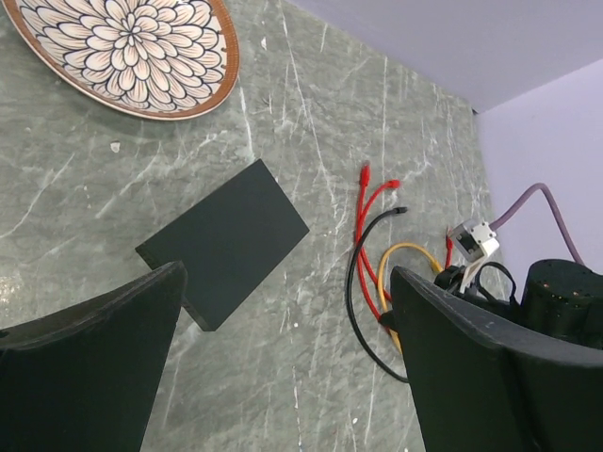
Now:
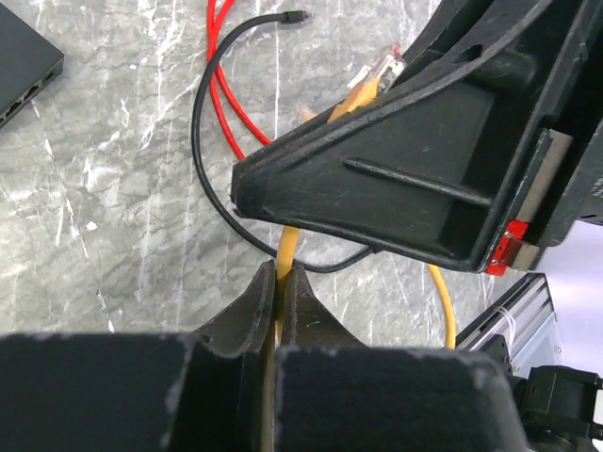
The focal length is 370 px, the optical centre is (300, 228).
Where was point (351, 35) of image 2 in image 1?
[428, 224]
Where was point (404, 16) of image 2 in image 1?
[457, 213]
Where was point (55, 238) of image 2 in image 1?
[280, 329]
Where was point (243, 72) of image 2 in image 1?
[373, 243]
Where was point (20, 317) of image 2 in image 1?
[259, 373]
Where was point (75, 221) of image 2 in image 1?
[290, 320]
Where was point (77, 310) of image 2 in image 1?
[282, 375]
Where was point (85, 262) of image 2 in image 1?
[290, 346]
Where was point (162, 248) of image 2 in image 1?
[324, 345]
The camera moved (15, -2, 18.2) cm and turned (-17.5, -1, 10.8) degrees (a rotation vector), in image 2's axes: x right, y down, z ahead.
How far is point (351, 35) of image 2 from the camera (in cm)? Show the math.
Same point in image 1: (428, 224)
Lens distortion: small
With the camera's turn undone = (428, 224) rotated by (17.5, 1, -10.8) degrees = (429, 80)
Parallax in x = 429 − 351 = 78 px
Pixels from centre = 429 − 300 = 129 px
Depth = (focal length × move right − pixels from centre × move ahead) / parallax = (370 × 15 − 129 × 18.2) / 78 = (5550 − 2347.8) / 78 = 3202.2 / 78 = 41.1 cm
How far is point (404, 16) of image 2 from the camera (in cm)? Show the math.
Same point in image 1: (457, 213)
Lens distortion: small
With the camera's turn undone = (457, 213) rotated by (17.5, 1, -10.8) degrees = (460, 61)
Parallax in x = 460 − 404 = 56 px
Pixels from centre = 460 − 300 = 160 px
Depth = (focal length × move right − pixels from centre × move ahead) / parallax = (370 × 15 − 160 × 18.2) / 56 = (5550 − 2912) / 56 = 2638 / 56 = 47.1 cm
